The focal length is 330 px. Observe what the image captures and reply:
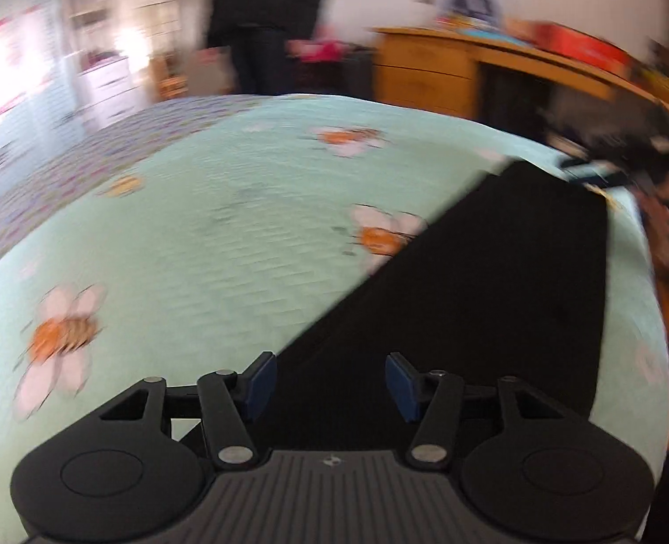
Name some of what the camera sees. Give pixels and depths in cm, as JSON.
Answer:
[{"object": "quilt", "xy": [232, 226], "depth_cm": 38.3}]

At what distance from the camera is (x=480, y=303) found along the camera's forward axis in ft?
0.811

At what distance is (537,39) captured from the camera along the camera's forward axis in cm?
93.3

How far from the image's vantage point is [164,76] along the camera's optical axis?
3200 millimetres

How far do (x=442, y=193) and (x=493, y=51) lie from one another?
3.216 feet

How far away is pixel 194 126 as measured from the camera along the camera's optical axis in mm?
781

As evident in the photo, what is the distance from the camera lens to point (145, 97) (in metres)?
1.744

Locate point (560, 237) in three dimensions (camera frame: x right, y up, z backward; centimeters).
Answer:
(25.0, 3.9, -29.8)

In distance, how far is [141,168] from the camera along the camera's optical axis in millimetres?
576

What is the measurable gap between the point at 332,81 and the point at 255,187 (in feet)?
4.269

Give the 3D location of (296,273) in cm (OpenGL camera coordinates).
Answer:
(-3.7, -0.2, -31.6)

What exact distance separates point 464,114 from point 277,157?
98.6 centimetres

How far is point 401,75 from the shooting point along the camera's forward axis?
1.203m

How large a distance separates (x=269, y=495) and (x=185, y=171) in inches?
23.33

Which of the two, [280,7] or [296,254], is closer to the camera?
[296,254]

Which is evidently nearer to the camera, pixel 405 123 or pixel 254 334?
pixel 254 334

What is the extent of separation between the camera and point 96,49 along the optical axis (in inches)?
53.93
